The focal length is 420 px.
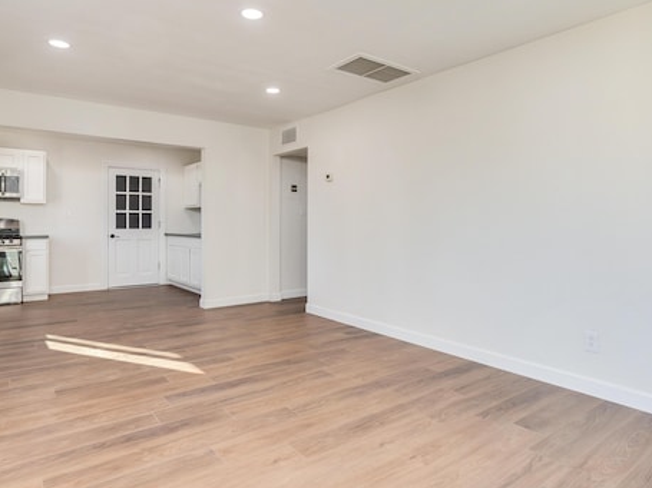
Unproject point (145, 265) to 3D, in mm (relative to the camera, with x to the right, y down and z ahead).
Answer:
(-3155, 364, 7301)

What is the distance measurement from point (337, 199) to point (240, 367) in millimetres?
2249

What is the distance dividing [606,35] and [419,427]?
269cm

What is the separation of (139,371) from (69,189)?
4.62 metres

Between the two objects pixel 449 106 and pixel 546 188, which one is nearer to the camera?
pixel 546 188

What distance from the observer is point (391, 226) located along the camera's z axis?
13.7 feet

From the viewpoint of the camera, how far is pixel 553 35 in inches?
114

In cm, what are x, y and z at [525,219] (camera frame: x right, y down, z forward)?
(147, -19, 314)

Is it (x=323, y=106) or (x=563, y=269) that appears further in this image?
(x=323, y=106)

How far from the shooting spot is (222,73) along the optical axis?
362 centimetres

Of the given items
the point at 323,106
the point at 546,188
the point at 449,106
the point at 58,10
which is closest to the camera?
the point at 58,10

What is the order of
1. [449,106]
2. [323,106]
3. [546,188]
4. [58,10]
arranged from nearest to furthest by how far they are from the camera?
[58,10] → [546,188] → [449,106] → [323,106]

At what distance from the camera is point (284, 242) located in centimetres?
606

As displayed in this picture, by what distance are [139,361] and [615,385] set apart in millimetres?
3402

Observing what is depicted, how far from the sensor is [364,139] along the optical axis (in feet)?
14.5

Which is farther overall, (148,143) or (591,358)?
(148,143)

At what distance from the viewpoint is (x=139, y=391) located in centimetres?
283

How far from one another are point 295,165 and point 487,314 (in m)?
3.67

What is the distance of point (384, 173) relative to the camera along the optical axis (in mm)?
4227

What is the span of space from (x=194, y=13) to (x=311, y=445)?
2.62m

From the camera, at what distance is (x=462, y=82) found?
347cm

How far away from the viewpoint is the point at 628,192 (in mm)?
2637

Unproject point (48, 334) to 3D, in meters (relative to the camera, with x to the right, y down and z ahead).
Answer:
(-2.78, 0.90, 4.20)
